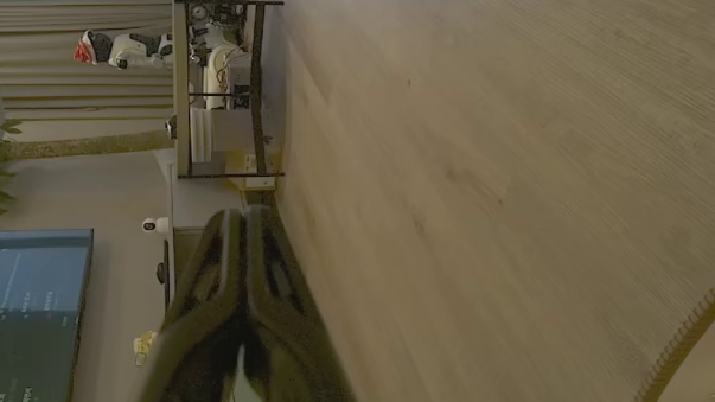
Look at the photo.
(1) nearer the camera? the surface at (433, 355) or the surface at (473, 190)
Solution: The surface at (473, 190).
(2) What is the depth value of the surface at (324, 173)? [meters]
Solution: 1.95 m.
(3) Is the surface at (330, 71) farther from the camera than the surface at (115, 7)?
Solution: No.
